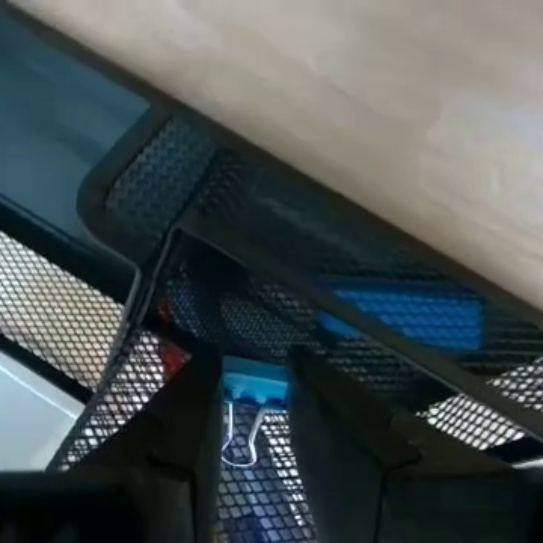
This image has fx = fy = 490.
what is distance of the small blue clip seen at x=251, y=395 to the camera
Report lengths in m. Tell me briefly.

I'd say 0.104 meters.

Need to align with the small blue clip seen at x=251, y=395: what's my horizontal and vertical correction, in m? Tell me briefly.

Go 0.000 meters right and 0.004 meters down.

